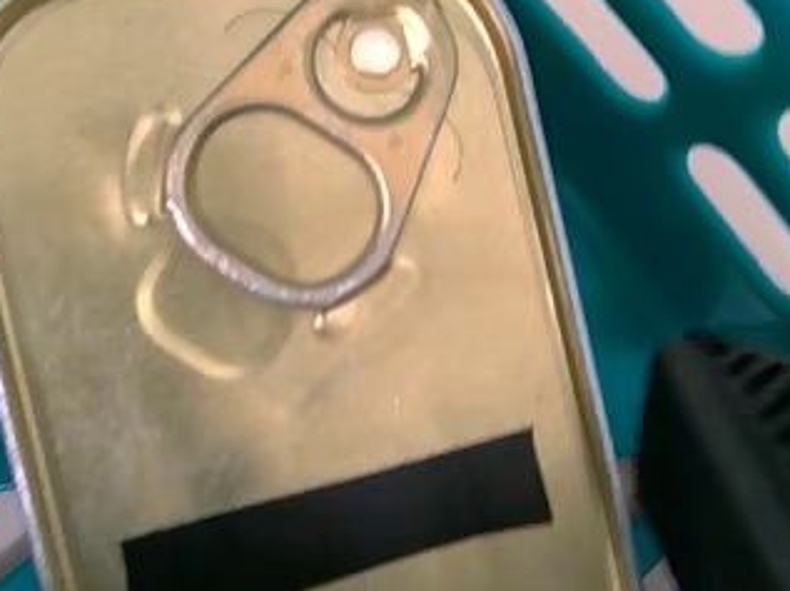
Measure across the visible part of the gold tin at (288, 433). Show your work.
Real span: about 5.8 cm
Edge pixels: (22, 492), (591, 366)
Span in pixels = sqrt((591 - 22)^2 + (492 - 366)^2) = 583 px
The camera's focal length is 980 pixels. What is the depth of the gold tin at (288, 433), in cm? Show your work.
Depth = focal length * real span / span in pixels = 980 * 5.8 / 583 = 9.7 cm
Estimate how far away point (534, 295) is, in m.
0.101
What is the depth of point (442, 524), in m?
0.099
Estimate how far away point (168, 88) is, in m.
0.094
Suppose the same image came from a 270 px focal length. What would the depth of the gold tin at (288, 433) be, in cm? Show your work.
Depth = focal length * real span / span in pixels = 270 * 5.8 / 583 = 2.7 cm
